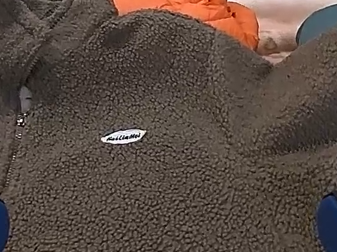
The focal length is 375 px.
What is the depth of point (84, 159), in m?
0.319
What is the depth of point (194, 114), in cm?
36.1
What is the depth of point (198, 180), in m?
0.285
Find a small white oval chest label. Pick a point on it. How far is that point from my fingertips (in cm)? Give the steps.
Where the fingertips would meet: pixel (168, 195), depth ≈ 12.9 cm
Small white oval chest label: pixel (124, 137), depth ≈ 34.1 cm
Ahead = object depth - fingertip depth = 34.1 - 12.9 = 21.2 cm
Right of the fingertips ≈ -3.8 cm
Down from the fingertips ≈ 0.5 cm
Distance = √(ahead² + right² + down²) = √(21.2² + (-3.8)² + 0.5²) = 21.5 cm
